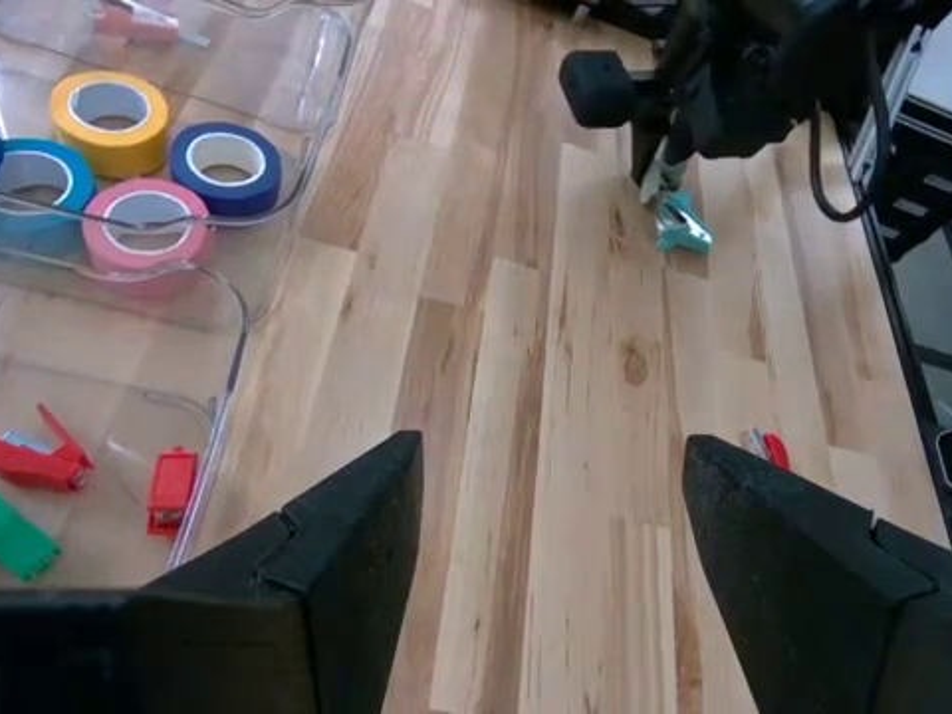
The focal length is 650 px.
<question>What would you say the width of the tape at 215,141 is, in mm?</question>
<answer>~60 mm.</answer>
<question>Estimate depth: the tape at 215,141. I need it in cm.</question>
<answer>~38.6 cm.</answer>
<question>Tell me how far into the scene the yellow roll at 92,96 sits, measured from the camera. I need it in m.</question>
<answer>~0.375 m.</answer>
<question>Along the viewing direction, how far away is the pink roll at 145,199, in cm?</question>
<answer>~35.3 cm.</answer>
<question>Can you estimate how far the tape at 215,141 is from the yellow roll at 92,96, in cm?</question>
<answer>~7.3 cm.</answer>
